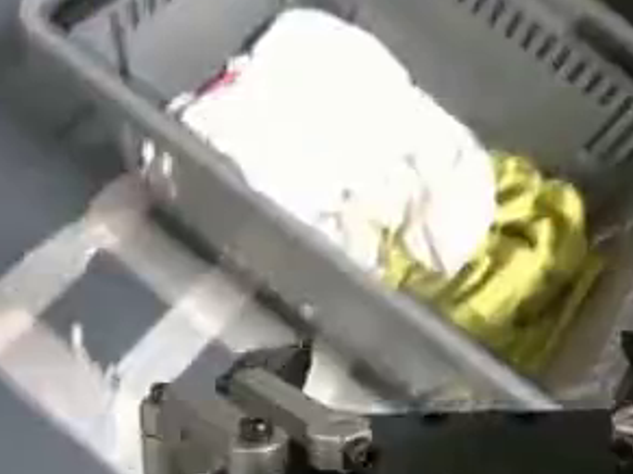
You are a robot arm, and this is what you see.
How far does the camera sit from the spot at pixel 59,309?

~57.9 cm

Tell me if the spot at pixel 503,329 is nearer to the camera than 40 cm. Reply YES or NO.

NO

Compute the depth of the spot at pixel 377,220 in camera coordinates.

~57.2 cm

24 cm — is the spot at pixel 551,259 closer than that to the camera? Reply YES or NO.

NO

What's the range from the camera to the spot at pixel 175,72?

~56.4 cm

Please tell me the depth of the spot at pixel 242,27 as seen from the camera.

~61.1 cm

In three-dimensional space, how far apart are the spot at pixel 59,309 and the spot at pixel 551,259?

~37.2 cm

